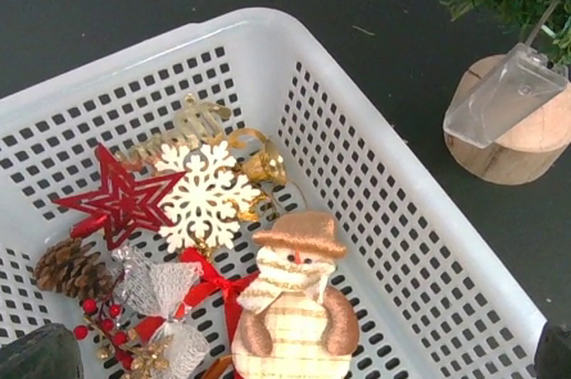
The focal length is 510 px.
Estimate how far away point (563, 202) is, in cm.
39.9
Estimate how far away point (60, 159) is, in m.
0.34
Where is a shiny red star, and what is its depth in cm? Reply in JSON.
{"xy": [122, 208], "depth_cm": 35.1}
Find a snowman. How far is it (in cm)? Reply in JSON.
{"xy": [297, 337], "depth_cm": 32.2}
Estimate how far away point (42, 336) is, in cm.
8.5
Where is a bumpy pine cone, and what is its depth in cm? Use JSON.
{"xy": [66, 269], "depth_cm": 32.7}
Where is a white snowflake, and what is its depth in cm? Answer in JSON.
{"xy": [202, 205], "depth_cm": 36.5}
